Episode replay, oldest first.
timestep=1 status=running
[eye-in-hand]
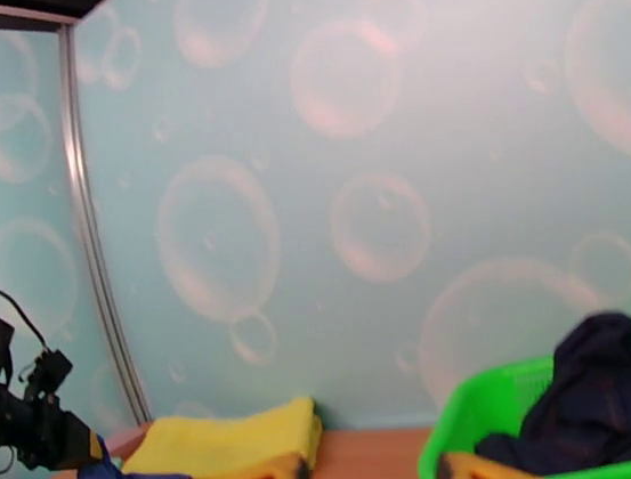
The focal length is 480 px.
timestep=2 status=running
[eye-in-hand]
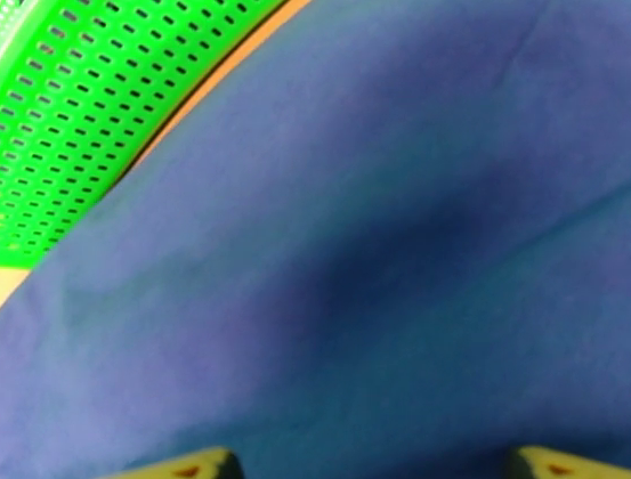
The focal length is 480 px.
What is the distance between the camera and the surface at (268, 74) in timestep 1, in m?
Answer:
0.743
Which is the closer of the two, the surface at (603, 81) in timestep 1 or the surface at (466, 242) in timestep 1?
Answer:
surface at (603, 81) in timestep 1
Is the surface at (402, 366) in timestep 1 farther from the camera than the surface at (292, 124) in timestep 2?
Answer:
Yes
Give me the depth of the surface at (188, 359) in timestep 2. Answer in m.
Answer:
0.148
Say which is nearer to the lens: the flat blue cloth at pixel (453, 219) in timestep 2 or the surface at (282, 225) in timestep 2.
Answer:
flat blue cloth at pixel (453, 219) in timestep 2
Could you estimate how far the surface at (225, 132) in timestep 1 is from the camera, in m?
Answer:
0.797
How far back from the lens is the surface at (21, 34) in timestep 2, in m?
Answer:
0.118
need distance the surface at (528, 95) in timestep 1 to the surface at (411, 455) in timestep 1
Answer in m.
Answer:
0.497
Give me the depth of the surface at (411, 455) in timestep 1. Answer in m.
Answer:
0.570
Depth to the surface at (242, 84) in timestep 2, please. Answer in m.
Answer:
0.168
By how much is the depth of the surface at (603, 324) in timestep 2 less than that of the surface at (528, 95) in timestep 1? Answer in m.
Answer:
0.471
